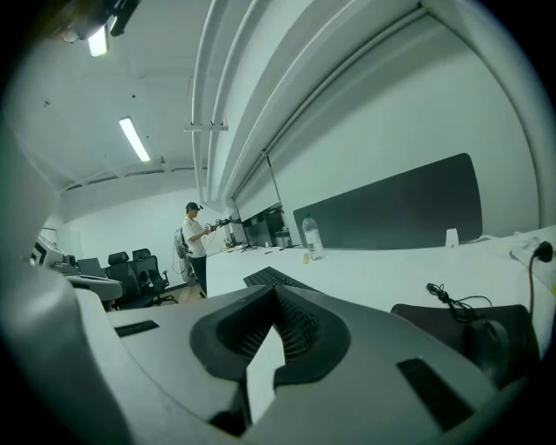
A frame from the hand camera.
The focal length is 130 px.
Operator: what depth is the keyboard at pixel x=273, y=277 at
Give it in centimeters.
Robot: Approx. 47.1 centimeters.
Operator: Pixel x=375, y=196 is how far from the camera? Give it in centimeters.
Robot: Approx. 38.9 centimeters.
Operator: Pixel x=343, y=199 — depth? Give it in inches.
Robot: Approx. 19.6 inches.
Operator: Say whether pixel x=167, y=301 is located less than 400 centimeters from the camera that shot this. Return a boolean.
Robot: True
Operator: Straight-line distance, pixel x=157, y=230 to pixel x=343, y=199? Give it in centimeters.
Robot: Approx. 411.2 centimeters.
